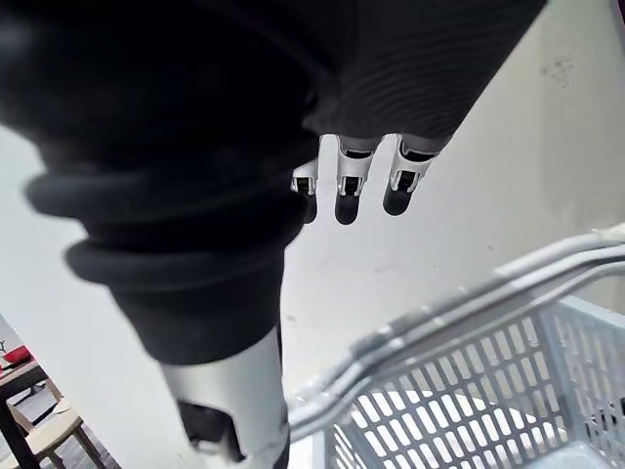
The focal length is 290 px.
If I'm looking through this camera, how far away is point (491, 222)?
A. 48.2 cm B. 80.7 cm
A.
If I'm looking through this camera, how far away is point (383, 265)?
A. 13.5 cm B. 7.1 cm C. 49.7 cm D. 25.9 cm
C.
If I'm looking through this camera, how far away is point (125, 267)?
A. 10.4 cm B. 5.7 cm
B.
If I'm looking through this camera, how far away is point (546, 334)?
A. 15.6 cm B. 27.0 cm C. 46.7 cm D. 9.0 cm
B.
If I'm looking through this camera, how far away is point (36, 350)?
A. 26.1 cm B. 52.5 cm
B.
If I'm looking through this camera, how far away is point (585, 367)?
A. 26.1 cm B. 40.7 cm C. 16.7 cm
A.
